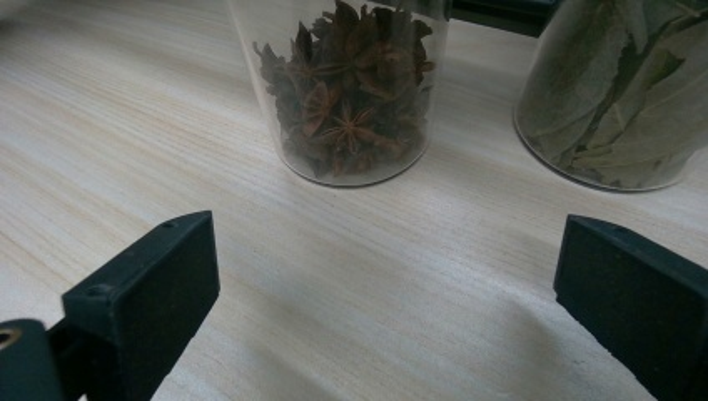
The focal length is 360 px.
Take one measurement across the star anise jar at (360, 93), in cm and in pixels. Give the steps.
Real size ≈ 5.7 cm
Endpoints: (256, 93), (431, 93)
Size in the image = 431 - 256 = 175 px
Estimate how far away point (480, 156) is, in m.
0.139
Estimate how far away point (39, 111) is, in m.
0.172
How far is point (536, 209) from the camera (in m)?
0.124
